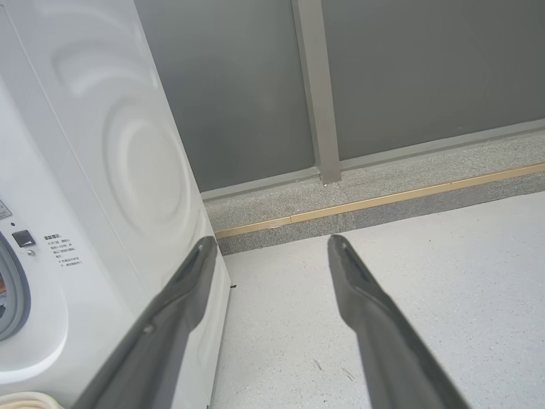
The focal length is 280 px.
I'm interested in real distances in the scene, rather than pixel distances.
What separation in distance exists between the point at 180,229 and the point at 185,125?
2.333 feet

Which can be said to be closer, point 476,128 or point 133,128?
point 133,128

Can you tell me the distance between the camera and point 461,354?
0.580 metres

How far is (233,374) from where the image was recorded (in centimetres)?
65.5

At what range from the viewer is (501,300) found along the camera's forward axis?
670mm

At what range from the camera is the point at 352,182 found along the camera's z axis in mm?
1214

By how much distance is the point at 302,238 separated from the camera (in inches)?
43.57

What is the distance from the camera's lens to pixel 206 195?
1.315 metres

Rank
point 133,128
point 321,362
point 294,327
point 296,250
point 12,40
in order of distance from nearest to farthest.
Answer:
point 12,40 → point 133,128 → point 321,362 → point 294,327 → point 296,250

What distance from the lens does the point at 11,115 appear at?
0.281 m

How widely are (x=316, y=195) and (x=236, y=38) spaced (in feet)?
2.284

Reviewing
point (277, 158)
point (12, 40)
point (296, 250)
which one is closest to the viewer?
point (12, 40)

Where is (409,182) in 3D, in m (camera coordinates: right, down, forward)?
(0.543, -0.086, 1.097)

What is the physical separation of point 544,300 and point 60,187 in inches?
38.97

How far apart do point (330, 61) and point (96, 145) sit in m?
1.007

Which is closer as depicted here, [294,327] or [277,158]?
[294,327]

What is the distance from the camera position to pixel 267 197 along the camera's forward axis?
1.256 metres

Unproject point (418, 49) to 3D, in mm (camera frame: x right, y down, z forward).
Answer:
(602, -640, 1124)

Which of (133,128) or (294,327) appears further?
(294,327)

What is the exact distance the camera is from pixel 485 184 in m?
1.029

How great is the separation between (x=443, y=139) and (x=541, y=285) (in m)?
0.808

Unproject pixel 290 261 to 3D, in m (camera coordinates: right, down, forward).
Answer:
(0.066, 0.205, 1.004)

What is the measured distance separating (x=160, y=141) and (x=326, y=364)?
0.620 metres
